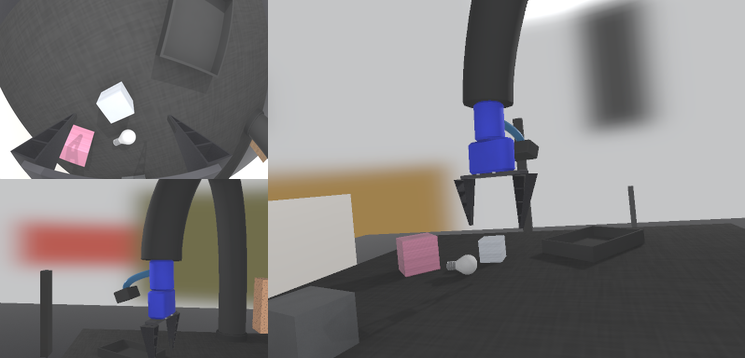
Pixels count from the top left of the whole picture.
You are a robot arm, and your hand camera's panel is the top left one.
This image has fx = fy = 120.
Input: need to line up on the bulb, how much each way
(in centimeters) Count right and down as positive.
Output: +0.5, +5.9
Input: What is the depth value of the block seen at <116, 103>? (in centimeters)
Output: 13.9
Input: Please find the distance between the tray and the gripper's fingertips. (in centimeters)
Output: 15.0
Input: left/right distance from the fingertips to the block seen at <116, 103>
(in centimeters) Count right as positive.
Output: -0.7
Input: Please estimate how far the bulb lies ahead of the gripper tips along its pointing axis. (in centimeters)
Output: 3.2
